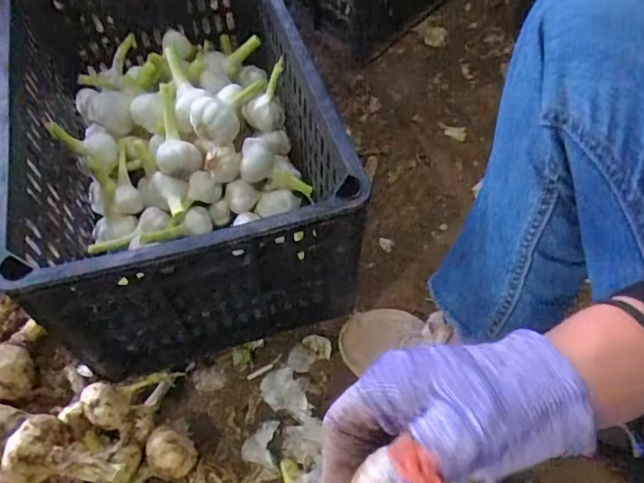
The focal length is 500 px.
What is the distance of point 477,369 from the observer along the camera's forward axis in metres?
0.219

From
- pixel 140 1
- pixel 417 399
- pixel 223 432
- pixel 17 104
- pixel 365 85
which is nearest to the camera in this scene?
pixel 417 399

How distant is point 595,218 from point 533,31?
0.128 metres

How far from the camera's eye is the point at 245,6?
2.231 feet

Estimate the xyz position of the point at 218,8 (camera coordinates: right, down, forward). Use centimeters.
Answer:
(-14.1, -31.8, 68.7)

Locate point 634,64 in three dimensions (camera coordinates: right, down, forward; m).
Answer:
(0.177, -0.100, 0.285)

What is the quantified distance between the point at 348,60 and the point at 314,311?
0.451m

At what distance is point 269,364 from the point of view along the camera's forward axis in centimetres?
62.6

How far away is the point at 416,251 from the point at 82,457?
45.6 cm

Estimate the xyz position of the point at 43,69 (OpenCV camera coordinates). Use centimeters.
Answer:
(-33.9, -20.9, 61.3)

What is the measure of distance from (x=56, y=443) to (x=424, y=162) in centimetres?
57.5

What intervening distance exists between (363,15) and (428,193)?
0.973ft

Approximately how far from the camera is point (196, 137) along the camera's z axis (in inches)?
23.58

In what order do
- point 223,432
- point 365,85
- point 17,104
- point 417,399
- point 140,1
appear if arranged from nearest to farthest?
point 417,399 < point 17,104 < point 223,432 < point 140,1 < point 365,85

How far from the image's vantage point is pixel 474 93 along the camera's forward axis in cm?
81.1

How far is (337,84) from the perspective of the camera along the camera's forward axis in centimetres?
79.3

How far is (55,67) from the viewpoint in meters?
0.646

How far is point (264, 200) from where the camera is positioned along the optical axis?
0.601m

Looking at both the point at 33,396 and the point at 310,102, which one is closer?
the point at 310,102

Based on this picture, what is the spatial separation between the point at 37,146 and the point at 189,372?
0.306 meters

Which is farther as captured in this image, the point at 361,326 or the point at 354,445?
the point at 361,326

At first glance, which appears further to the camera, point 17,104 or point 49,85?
point 49,85

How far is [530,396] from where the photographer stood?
0.686ft
